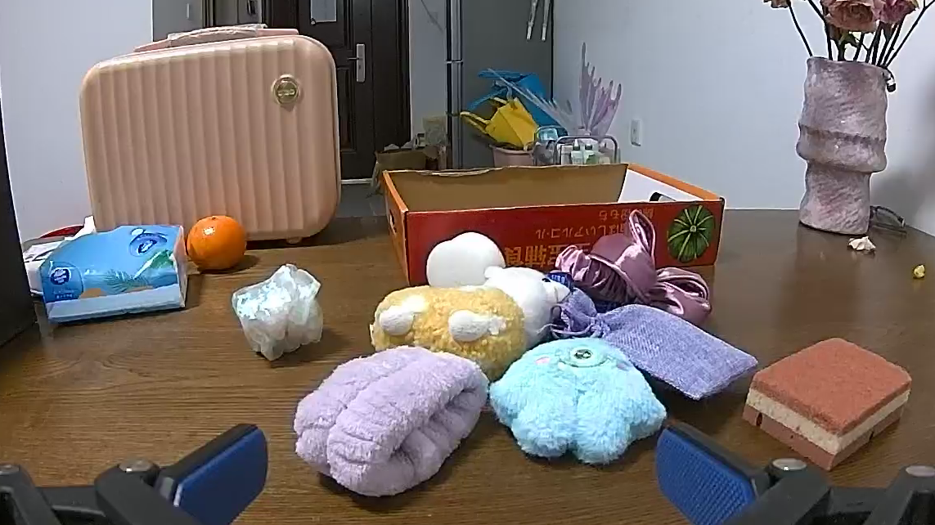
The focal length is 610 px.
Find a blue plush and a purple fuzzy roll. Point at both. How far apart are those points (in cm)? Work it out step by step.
Blue plush: at (578, 397), depth ≈ 31.2 cm
Purple fuzzy roll: at (383, 424), depth ≈ 27.0 cm
Difference in the image plane ≈ 9.6 cm
Depth difference = 31.2 − 27.0 = 4.2 cm
Distance = √(difference in the image plane² + depth difference²) = √(9.6² + 4.2²) = 10.5 cm
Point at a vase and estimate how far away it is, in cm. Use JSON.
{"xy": [842, 124], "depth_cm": 67.5}
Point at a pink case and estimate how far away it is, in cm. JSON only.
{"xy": [219, 121], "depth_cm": 61.1}
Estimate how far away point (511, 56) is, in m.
3.078
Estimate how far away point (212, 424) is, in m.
0.335
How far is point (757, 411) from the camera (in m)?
0.322
